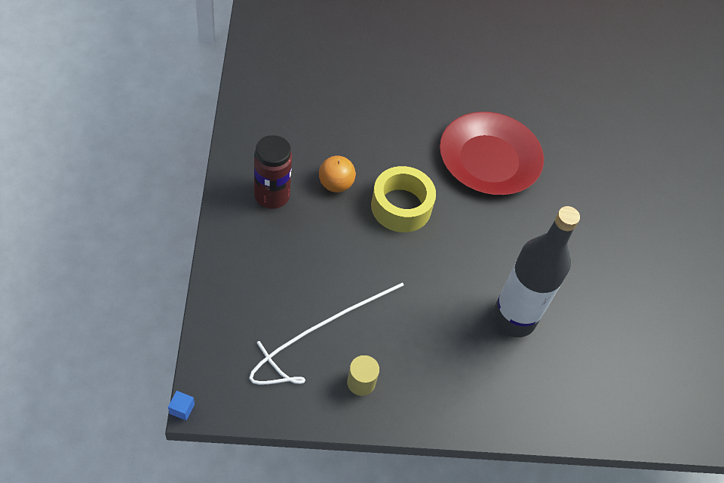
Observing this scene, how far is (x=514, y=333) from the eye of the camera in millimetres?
1412

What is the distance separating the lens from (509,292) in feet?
4.42

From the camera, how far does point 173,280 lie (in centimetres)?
212.9

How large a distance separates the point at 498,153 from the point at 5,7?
1697mm

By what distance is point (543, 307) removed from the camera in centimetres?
134.3

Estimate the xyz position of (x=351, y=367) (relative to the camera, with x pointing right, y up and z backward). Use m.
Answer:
(-0.015, -0.190, -1.307)

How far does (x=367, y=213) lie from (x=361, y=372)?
1.083ft

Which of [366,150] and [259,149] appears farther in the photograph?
[366,150]

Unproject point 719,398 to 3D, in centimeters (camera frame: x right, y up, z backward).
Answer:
(57.9, -25.4, -139.9)

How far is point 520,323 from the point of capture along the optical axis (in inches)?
54.34

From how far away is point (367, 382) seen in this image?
51.04 inches

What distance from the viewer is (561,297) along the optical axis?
57.94 inches

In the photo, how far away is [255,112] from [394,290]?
449mm

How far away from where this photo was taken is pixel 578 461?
4.358 ft

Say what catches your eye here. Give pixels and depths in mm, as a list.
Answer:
- plate (492,153): 1622 mm
- jar (272,171): 1413 mm

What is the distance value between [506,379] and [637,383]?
0.711ft

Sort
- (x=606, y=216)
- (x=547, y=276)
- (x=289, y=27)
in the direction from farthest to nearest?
(x=289, y=27) → (x=606, y=216) → (x=547, y=276)

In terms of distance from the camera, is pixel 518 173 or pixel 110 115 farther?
pixel 110 115
